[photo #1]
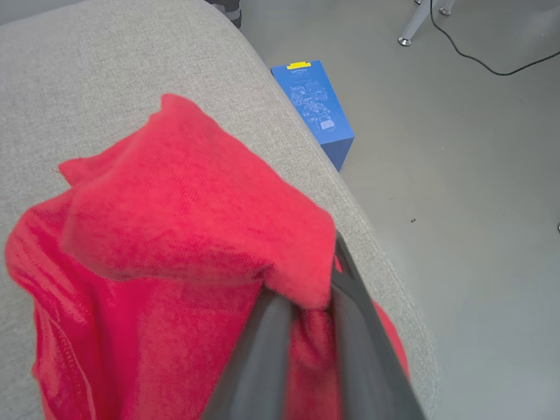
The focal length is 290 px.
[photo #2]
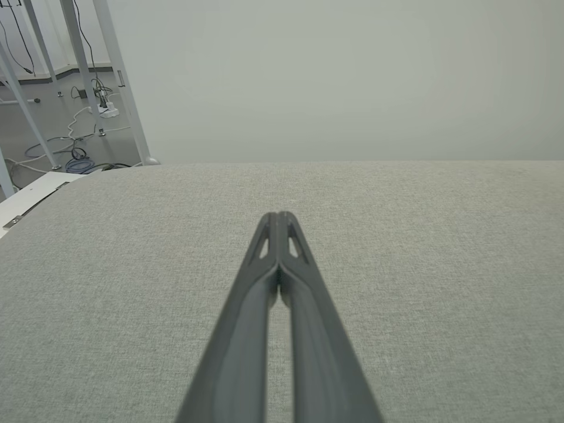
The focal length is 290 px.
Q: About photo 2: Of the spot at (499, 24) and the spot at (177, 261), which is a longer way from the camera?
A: The spot at (499, 24)
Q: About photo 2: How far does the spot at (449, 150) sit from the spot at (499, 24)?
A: Around 26.6cm
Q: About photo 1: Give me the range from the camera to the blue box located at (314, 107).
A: Around 74.4cm
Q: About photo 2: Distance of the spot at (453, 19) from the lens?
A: Around 52.6cm
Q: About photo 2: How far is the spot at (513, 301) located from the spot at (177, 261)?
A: Around 30.8cm
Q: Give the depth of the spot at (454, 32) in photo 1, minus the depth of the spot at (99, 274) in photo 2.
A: 94.6cm
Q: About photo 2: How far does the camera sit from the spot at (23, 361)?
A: Around 20.9cm
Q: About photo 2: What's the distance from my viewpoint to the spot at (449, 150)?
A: Around 69.9cm
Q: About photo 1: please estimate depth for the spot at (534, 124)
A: Around 106.8cm
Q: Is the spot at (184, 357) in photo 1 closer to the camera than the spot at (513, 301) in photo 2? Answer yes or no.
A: Yes
